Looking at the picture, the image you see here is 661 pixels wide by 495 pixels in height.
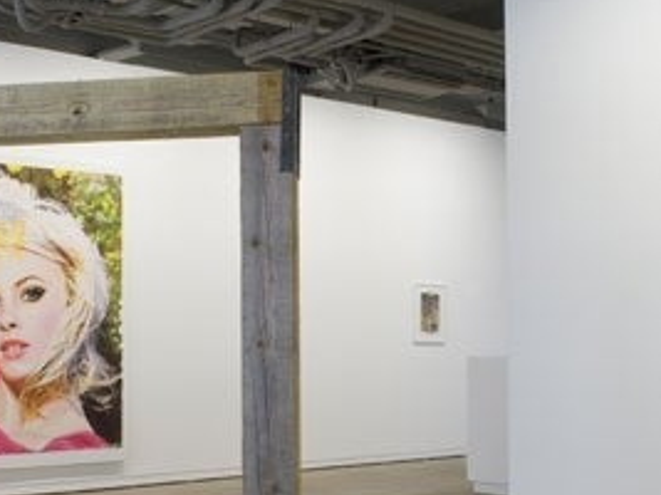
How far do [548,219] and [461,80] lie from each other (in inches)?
183

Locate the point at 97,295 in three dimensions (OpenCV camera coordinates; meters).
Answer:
(-2.21, 0.46, 10.50)

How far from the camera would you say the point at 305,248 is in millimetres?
12332

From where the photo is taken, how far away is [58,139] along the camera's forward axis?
488cm

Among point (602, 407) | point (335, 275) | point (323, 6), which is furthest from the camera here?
point (335, 275)

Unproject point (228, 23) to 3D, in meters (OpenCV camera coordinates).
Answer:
(-0.86, -1.87, 9.55)

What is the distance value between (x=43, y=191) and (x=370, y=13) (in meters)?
3.34

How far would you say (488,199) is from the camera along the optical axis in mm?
14375

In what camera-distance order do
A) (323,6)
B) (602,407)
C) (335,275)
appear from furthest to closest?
(335,275)
(323,6)
(602,407)

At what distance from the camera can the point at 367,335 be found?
41.9 feet

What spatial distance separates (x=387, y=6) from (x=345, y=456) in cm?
515

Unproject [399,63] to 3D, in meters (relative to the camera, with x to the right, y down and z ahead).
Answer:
(0.69, -1.86, 11.65)

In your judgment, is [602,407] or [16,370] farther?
[16,370]

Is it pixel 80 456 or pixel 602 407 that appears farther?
pixel 80 456

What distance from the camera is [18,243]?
1001 centimetres

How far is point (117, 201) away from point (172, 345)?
1.53 metres

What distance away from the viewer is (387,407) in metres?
12.9

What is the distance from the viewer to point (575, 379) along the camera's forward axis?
25.6 ft

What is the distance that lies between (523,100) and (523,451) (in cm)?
253

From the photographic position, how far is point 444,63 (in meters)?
12.1

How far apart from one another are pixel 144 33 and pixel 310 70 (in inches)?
90.6

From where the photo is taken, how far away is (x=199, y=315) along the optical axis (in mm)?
11356

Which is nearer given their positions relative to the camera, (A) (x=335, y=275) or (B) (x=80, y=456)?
(B) (x=80, y=456)
